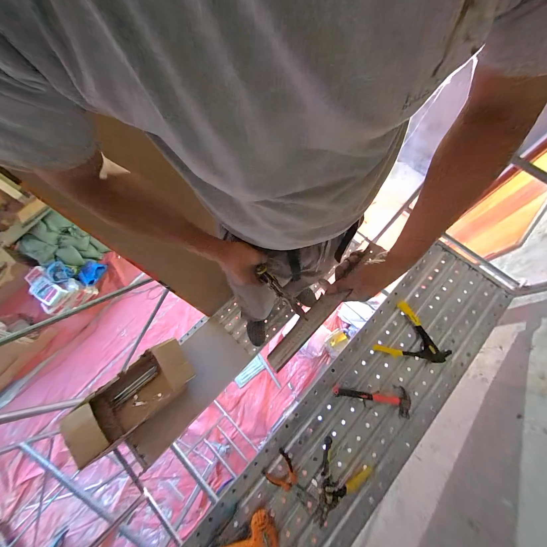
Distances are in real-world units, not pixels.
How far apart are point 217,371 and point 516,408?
115.0cm

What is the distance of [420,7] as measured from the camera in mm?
147

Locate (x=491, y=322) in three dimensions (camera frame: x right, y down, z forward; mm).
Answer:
(856, 192, 931)

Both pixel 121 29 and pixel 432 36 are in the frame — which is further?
pixel 432 36

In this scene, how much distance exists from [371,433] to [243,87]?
101.3cm

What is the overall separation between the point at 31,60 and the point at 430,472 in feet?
4.14

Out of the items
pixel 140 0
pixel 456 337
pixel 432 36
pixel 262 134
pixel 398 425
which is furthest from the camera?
pixel 456 337

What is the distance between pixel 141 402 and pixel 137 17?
1451 mm

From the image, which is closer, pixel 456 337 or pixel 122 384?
pixel 456 337

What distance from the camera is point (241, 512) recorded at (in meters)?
0.76

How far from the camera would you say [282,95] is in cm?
18.7

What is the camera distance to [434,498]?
74.9 centimetres

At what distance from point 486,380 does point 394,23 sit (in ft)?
3.84

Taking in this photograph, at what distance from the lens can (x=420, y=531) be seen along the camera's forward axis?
71.7 centimetres

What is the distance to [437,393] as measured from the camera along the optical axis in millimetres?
858

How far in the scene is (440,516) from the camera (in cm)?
69.7

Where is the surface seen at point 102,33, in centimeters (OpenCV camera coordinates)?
(-10.2, -14.3, 14.1)

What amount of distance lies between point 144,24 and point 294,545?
1149 millimetres

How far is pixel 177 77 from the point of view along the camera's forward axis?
0.16 metres

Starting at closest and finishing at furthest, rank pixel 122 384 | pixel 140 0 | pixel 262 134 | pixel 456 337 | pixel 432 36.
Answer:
1. pixel 140 0
2. pixel 432 36
3. pixel 262 134
4. pixel 456 337
5. pixel 122 384

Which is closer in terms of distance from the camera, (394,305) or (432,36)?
(432,36)

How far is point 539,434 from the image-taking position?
0.61 metres

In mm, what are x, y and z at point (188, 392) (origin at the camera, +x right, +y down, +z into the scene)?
(-420, 586, 1171)
